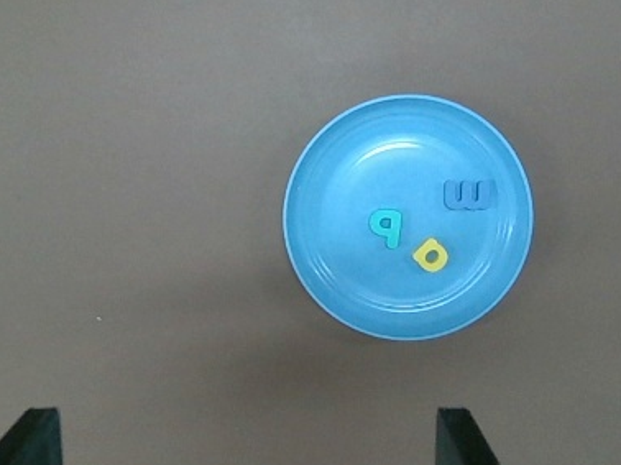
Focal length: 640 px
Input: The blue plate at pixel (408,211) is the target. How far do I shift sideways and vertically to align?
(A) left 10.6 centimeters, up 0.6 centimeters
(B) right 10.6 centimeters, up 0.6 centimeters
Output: (B)
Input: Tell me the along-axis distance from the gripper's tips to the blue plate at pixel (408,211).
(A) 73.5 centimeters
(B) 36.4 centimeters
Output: (B)
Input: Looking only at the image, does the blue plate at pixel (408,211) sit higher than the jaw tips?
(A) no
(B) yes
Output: (B)
